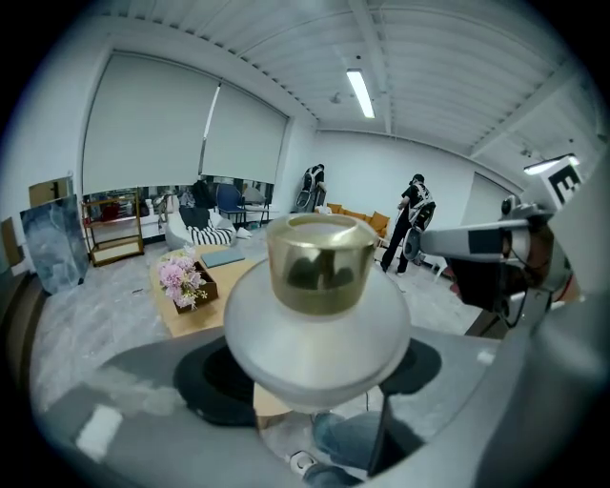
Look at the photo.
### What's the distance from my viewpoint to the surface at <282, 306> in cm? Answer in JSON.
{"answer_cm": 7.3}

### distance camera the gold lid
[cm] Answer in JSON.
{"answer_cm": 6.7}

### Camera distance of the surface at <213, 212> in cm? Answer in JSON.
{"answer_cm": 200.7}

